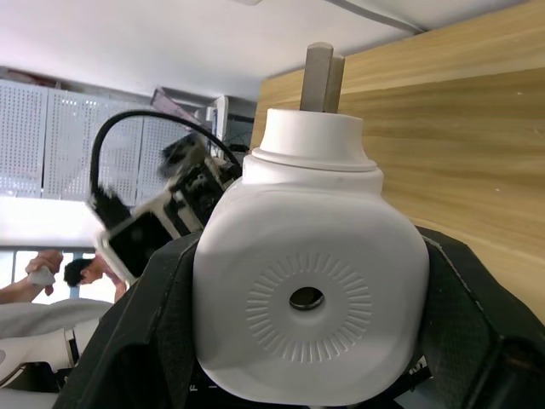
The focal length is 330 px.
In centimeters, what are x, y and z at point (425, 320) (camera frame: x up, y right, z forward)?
(-2.8, 3.7, 8.0)

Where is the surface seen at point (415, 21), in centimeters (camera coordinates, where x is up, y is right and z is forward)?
(19.6, 15.5, 35.3)

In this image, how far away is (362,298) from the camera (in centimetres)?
7.7

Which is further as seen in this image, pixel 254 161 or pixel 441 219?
pixel 441 219

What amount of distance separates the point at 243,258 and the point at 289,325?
21 mm

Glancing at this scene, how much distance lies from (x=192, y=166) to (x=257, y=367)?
0.169 metres

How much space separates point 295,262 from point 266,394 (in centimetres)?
3.7

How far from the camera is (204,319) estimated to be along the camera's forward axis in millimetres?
77

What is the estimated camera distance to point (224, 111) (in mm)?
1123

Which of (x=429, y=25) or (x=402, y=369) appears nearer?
(x=402, y=369)

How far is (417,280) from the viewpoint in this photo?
0.248 feet

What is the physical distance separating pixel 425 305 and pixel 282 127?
0.181 feet

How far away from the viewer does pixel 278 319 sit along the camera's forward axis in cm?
7.9

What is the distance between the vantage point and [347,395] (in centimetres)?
8.3

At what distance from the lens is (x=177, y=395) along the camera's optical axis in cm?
6.7

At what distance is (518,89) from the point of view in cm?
25.4

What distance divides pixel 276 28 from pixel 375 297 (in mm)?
485

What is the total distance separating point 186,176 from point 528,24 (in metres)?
0.283

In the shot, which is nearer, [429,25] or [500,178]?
[500,178]

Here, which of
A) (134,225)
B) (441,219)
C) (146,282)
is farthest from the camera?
(441,219)

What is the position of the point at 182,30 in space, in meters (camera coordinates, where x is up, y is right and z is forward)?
(0.294, -0.151, 0.557)

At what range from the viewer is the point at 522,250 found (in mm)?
244

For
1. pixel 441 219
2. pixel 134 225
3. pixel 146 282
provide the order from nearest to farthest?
pixel 146 282, pixel 134 225, pixel 441 219
